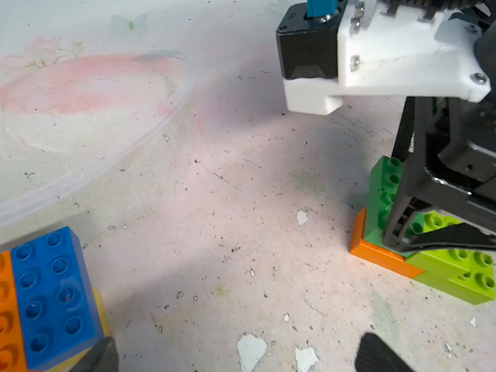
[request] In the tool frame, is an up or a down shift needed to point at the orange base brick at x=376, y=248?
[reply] down
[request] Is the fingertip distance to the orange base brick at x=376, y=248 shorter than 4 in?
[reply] no
